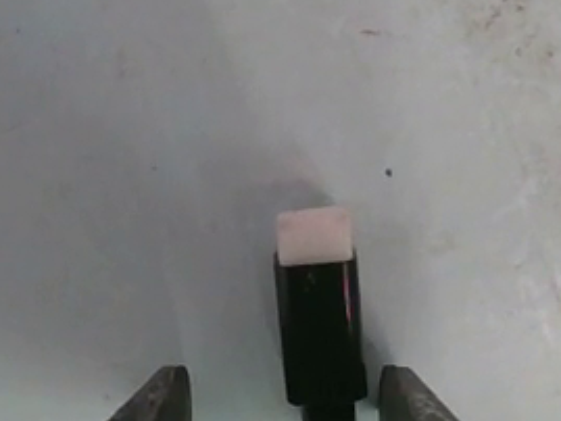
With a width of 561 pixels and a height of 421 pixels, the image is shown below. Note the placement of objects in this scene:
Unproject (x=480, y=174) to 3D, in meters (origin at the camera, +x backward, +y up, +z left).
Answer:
(-0.144, 0.006, -0.032)

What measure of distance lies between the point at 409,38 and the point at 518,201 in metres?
0.031

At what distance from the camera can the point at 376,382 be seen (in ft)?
0.490

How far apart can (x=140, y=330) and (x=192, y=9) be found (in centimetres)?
5.2

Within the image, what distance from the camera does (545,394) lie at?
0.149 meters

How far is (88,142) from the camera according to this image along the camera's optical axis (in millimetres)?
145

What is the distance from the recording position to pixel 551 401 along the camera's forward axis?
149mm

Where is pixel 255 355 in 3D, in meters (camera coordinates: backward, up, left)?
(-0.149, -0.024, 0.004)

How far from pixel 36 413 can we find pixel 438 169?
0.260 feet

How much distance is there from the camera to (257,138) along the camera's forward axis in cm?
14.4

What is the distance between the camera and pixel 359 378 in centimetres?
14.2

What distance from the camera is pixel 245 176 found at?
145 millimetres

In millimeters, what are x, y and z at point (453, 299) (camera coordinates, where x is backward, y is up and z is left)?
(-147, -15, -29)

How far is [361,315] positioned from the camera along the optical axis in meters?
0.143

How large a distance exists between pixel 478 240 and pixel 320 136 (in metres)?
0.031

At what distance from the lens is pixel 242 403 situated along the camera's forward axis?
0.494 feet

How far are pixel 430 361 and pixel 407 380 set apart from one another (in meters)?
0.016

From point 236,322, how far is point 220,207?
19 millimetres
